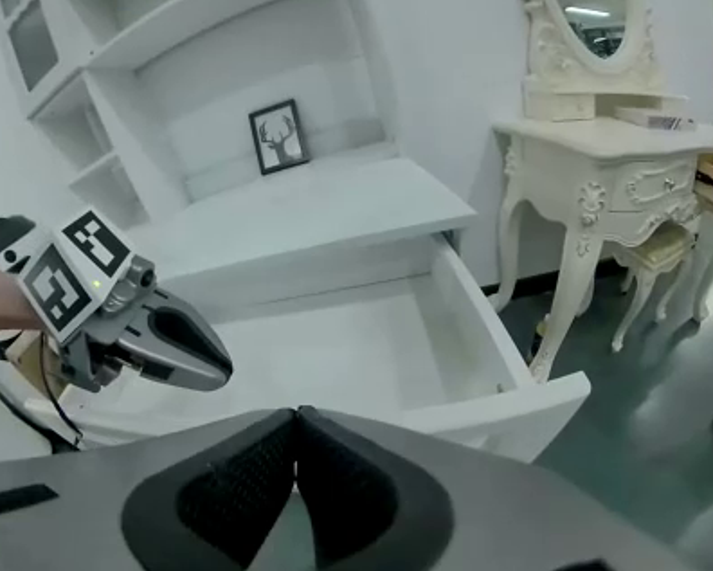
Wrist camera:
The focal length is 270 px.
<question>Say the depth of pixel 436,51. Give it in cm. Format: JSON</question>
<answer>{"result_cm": 67.3}</answer>
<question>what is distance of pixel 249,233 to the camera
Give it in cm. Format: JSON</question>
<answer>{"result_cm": 42.5}</answer>
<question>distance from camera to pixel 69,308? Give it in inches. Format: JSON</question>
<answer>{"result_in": 4.8}</answer>
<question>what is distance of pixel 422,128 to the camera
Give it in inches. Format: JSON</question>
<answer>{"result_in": 32.0}</answer>
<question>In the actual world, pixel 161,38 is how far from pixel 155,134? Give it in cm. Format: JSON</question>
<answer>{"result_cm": 30.6}</answer>
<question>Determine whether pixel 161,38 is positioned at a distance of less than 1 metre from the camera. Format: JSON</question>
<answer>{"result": true}</answer>
